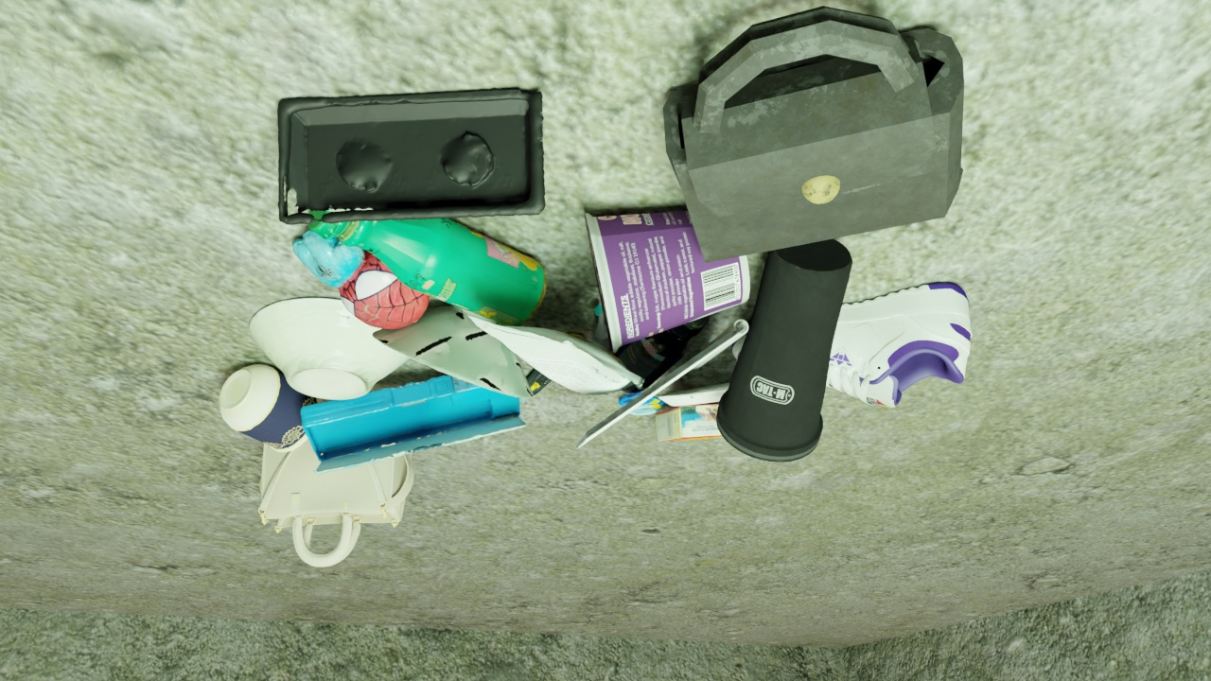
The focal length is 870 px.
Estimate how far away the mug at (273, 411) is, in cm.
101.2
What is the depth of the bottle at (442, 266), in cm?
74.4
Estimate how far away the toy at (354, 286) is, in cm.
78.7
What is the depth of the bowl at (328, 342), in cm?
93.4
